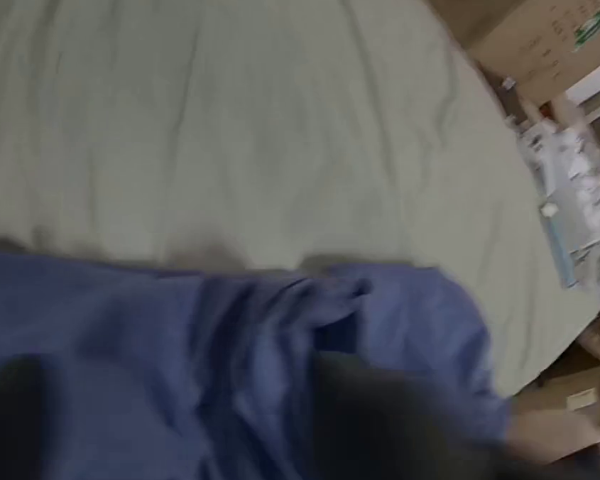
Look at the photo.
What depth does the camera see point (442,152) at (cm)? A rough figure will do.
approx. 50 cm

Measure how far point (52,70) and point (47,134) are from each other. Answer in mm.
approx. 54 mm

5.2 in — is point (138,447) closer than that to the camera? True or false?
false

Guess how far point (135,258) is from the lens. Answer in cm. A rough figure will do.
approx. 21 cm

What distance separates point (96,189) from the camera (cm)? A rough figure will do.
approx. 21 cm

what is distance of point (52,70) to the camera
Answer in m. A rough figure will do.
approx. 0.22 m

